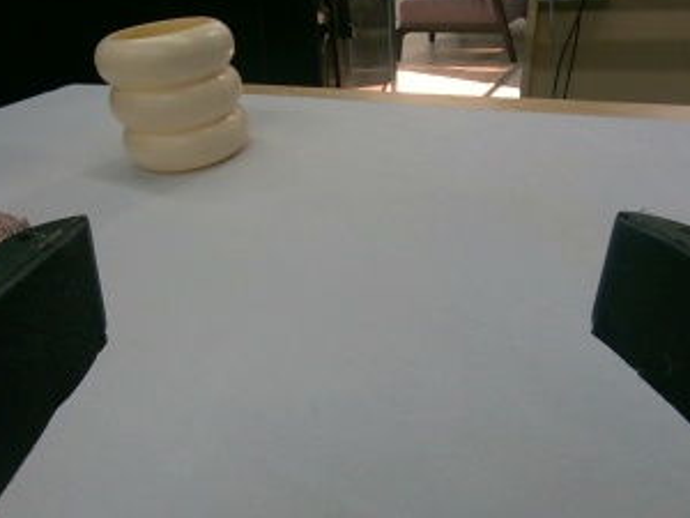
width (the cup at column 173, row 93): 3.9in
